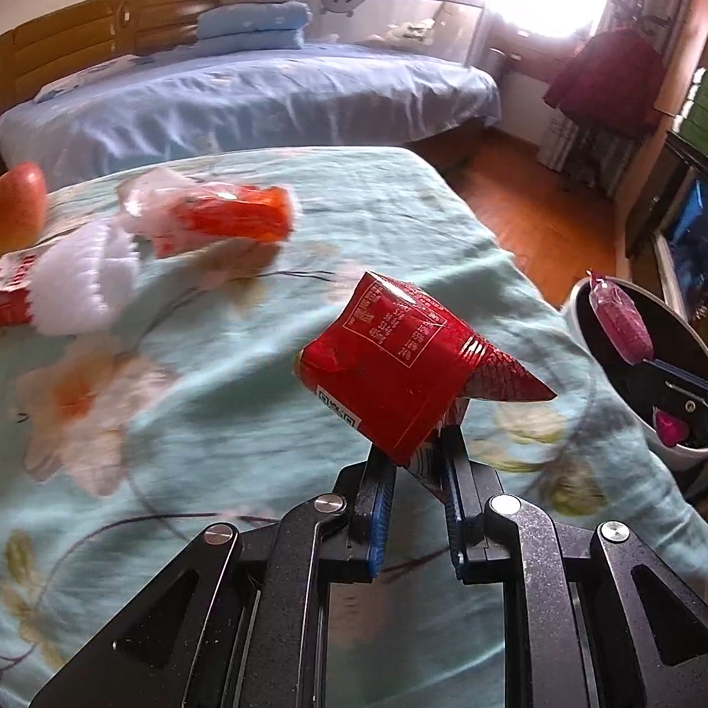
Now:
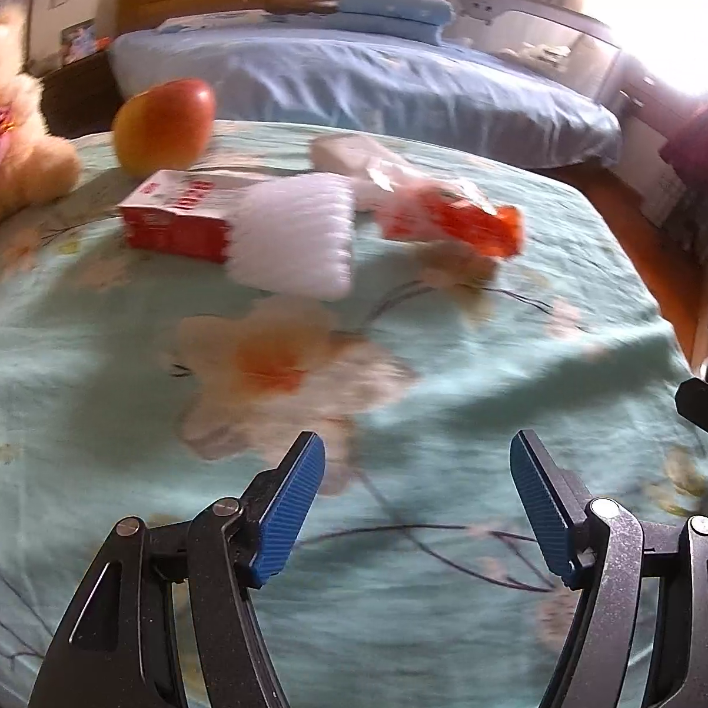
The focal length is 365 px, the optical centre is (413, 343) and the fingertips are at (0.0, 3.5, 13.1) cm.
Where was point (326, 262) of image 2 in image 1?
[85, 298]
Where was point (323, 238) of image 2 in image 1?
[80, 279]
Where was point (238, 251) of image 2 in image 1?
[35, 309]
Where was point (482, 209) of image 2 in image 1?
[234, 201]
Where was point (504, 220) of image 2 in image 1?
[267, 203]
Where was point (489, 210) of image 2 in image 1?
[244, 200]
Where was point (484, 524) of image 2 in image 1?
[233, 509]
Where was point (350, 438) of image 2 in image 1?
[122, 444]
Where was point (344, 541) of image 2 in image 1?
[114, 532]
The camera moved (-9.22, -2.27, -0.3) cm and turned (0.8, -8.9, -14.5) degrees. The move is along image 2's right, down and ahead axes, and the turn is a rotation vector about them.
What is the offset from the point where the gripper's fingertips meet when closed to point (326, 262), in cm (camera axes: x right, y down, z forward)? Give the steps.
Same point in image 1: (85, 298)
Lens distortion: too large to triangulate
Estimated depth ≈ 14.8 cm
Right of the camera ≈ -3.7 cm
Down from the camera ≈ -3.4 cm
From the fingertips = (right, down, depth) − fingertips = (-3.7, -3.4, 14.8) − (0.0, 3.5, 13.1) = (-3.7, -6.9, 1.7) cm
Would the fingertips close on that exact spot? no
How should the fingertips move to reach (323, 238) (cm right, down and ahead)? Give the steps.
Same point in image 1: (80, 279)
Lens distortion: too large to triangulate
Estimated depth ≈ 14.6 cm
Right of the camera ≈ -3.8 cm
Down from the camera ≈ -4.5 cm
From the fingertips = (right, down, depth) − fingertips = (-3.8, -4.5, 14.6) − (0.0, 3.5, 13.1) = (-3.8, -8.0, 1.5) cm
Would the fingertips close on that exact spot? no
